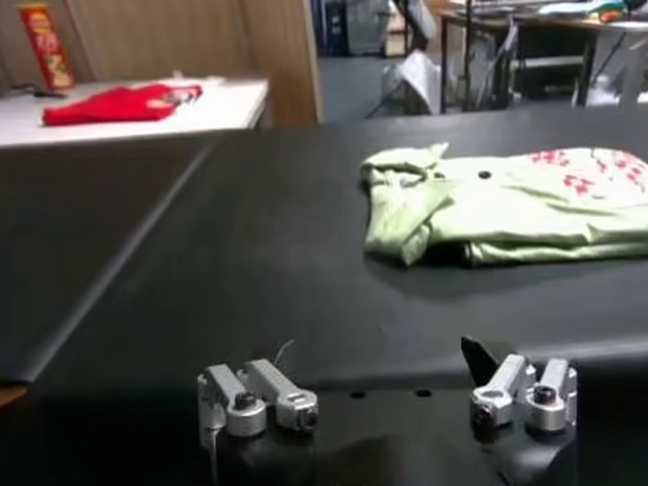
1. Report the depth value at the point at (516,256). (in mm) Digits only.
370
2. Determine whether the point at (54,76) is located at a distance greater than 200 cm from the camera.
No
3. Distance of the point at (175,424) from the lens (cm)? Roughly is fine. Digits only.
30
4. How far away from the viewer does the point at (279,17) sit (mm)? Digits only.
1222
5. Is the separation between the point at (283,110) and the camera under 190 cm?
Yes
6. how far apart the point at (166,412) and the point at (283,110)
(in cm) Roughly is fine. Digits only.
120
